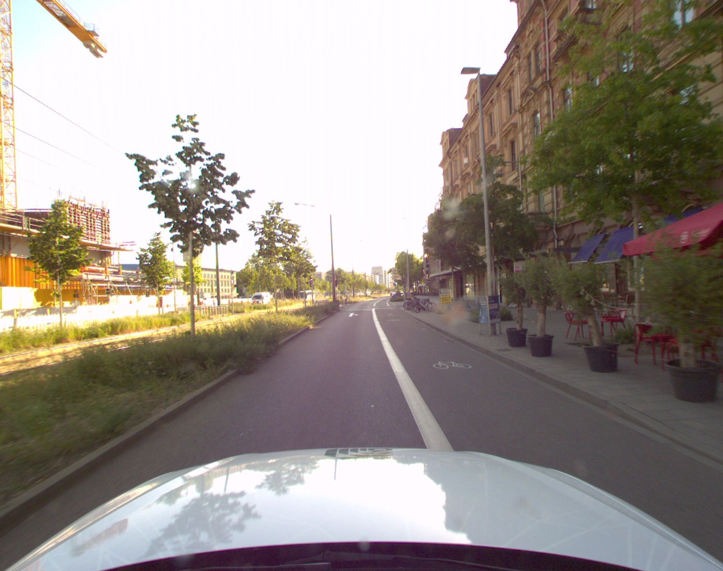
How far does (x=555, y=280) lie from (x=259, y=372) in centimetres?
587

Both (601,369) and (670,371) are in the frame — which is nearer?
(670,371)

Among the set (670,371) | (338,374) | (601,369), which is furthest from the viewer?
(338,374)

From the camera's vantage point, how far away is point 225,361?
27.4 feet

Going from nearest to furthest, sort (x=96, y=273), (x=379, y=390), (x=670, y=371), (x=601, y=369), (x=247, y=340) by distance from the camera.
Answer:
(x=670, y=371) < (x=379, y=390) < (x=601, y=369) < (x=247, y=340) < (x=96, y=273)

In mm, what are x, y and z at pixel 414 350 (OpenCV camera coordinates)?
(1439, 1747, 11265)

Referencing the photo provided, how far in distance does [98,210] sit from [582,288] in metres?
51.7

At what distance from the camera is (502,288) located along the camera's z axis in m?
10.7

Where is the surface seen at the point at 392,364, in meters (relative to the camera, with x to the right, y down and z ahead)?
(0.68, 1.71, 9.04)

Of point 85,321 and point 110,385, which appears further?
point 85,321

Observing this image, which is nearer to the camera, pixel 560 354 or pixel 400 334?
pixel 560 354

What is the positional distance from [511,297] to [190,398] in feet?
26.4

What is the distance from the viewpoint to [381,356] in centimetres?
1027

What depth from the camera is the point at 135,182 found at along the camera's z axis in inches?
338

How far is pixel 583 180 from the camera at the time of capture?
962 cm

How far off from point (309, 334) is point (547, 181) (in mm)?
9721

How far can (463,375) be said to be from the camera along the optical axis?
25.1ft

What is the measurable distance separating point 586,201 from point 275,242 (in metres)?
13.5

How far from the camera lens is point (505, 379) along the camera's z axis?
734 cm

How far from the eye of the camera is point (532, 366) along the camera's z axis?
7.78 m

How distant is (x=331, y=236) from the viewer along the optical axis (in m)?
43.1

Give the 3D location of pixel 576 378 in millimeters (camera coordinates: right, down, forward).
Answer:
(3376, 1445, 6554)

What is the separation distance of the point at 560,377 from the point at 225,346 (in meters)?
6.27
